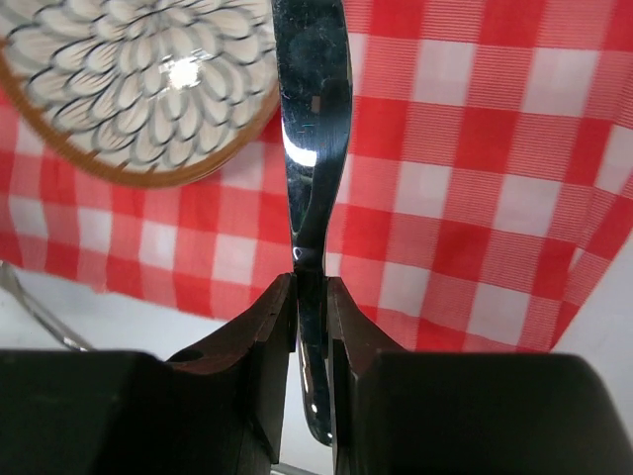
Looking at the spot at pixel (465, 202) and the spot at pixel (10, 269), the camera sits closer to the spot at pixel (465, 202).
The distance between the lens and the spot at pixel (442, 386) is 3 centimeters.
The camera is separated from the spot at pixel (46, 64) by 25 centimeters.
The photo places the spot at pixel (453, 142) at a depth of 21 centimeters.
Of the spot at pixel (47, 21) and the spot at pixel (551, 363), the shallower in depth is the spot at pixel (551, 363).
